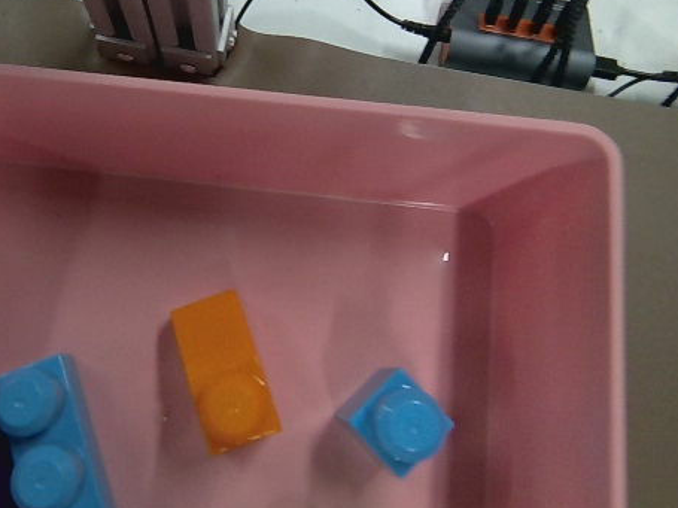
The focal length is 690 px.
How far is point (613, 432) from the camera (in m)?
0.22
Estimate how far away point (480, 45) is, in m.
0.45
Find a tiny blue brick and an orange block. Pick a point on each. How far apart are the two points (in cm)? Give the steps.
Tiny blue brick: pixel (394, 417), depth ≈ 26.0 cm
Orange block: pixel (212, 332), depth ≈ 30.4 cm
Offset across the image ≈ 7.4 cm
Depth offset = 30.4 - 26.0 = 4.4 cm
Total distance = √(offset across the image² + depth offset²) = √(7.4² + 4.4²) = 8.6 cm
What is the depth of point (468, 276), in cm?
33.2
